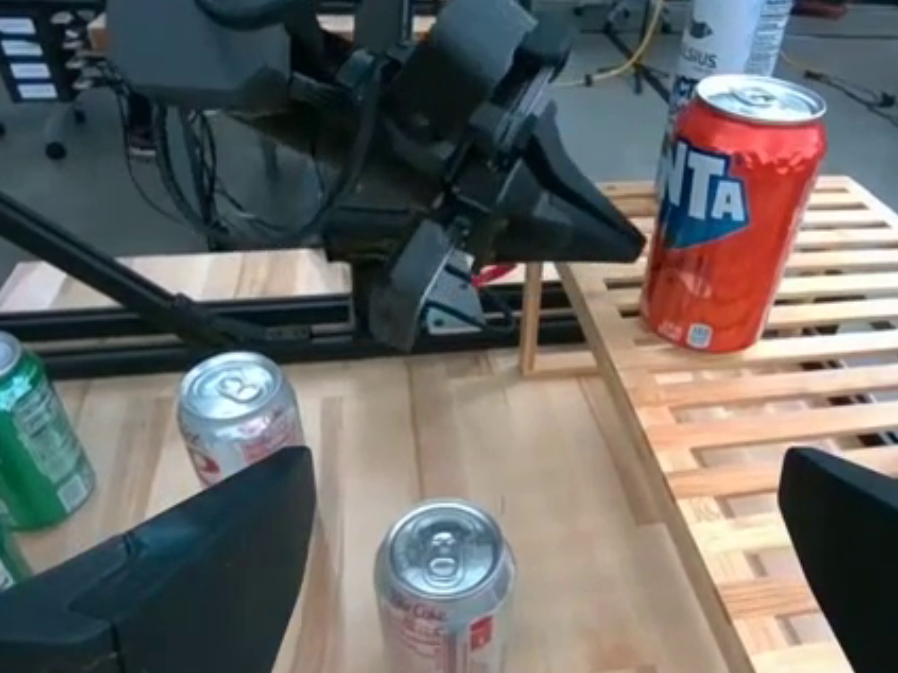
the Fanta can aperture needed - 2.5 in.
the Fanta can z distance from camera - 11.7 in.
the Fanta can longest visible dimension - 5.0 in.
